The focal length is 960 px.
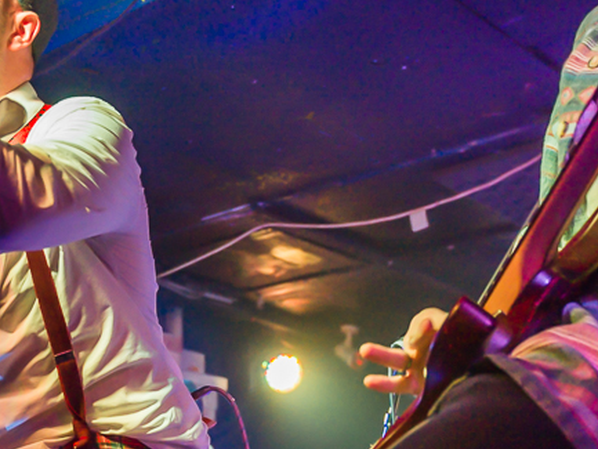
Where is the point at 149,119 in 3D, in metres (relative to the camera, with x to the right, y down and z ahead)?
(-0.76, -0.54, 4.82)

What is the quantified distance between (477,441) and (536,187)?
4.89 metres

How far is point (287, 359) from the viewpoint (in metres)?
8.00

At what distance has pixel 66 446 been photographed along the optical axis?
6.09ft

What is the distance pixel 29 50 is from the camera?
8.46 feet

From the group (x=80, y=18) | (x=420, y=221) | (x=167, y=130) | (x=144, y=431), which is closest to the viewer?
(x=144, y=431)

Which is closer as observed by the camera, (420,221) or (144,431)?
(144,431)

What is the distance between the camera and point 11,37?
2.50 m

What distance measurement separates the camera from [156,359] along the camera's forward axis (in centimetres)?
200

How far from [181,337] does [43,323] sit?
5314mm

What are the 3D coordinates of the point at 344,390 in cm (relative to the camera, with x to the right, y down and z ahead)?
(40, 153, 909)

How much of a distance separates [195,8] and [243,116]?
0.99 metres

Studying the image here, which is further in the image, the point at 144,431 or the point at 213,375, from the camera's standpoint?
the point at 213,375

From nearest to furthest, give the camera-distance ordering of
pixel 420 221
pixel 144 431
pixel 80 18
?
pixel 144 431, pixel 80 18, pixel 420 221

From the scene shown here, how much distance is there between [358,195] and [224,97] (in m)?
1.44

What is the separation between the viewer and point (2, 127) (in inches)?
87.3

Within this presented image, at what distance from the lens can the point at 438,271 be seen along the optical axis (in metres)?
7.17

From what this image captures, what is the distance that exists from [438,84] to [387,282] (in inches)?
116

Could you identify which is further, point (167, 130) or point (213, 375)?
point (213, 375)

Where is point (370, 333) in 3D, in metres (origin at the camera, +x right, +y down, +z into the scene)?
(0.62, 0.96, 8.73)

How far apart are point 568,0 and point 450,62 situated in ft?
2.02

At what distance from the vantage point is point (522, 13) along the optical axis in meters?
4.12

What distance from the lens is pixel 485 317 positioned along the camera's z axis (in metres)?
1.19
